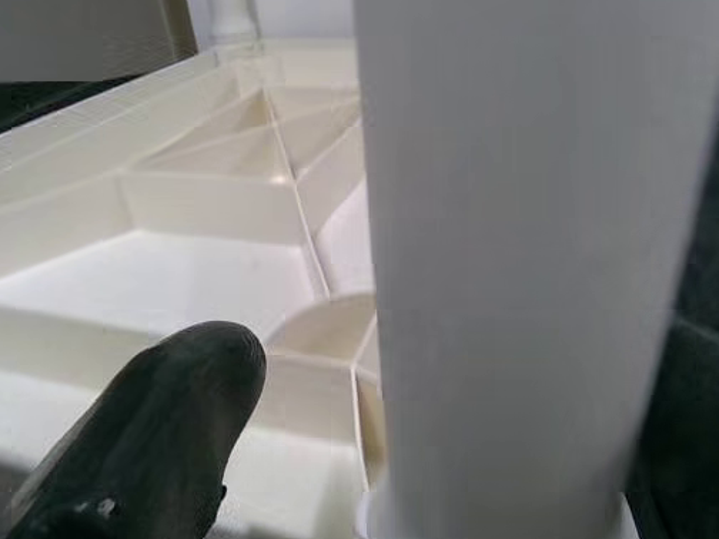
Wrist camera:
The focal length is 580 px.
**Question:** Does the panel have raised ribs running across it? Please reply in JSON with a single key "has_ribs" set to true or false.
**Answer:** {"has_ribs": true}

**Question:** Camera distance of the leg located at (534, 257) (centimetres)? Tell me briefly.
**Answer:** The leg located at (534, 257) lies at roughly 5.6 centimetres from the camera.

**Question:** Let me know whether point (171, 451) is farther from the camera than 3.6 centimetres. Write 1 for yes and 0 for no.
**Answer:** 1

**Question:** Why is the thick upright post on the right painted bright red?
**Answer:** It isn't red; it's white or pale grey.

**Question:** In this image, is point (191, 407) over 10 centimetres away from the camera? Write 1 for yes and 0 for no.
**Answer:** 0

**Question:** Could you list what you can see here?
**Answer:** A thick pale post, a white ribbed plastic panel, a dark rounded gripper finger and some dark material at the edges.

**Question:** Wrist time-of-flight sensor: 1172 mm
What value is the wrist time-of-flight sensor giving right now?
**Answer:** 1172 mm

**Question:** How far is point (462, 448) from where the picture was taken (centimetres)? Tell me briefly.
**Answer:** In this image, the depth of point (462, 448) is roughly 6.8 centimetres.

